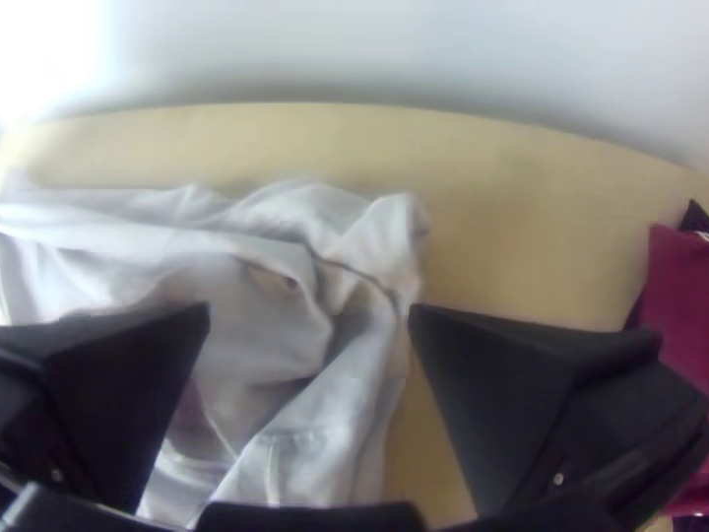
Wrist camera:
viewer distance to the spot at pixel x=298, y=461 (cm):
10.6
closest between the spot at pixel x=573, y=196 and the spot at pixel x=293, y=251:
spot at pixel x=293, y=251
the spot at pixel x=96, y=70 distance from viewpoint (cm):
34.3
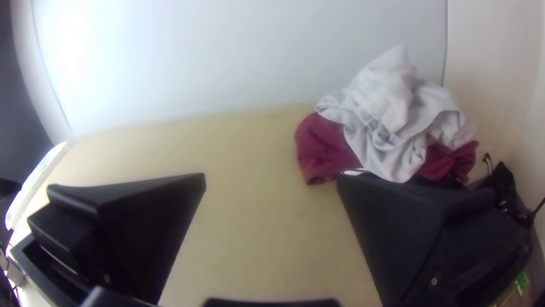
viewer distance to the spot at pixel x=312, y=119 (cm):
35.9
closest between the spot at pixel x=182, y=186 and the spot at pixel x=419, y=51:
spot at pixel x=182, y=186
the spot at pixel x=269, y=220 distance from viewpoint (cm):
30.0
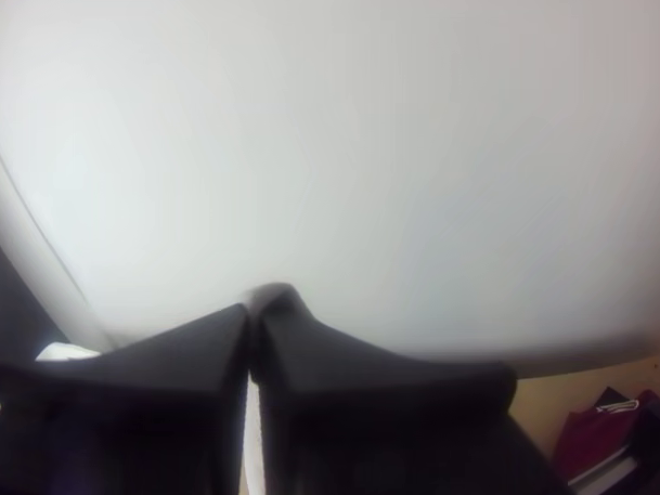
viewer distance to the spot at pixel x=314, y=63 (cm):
42.9
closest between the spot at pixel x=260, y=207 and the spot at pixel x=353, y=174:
spot at pixel x=353, y=174
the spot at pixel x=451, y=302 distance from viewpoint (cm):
61.1
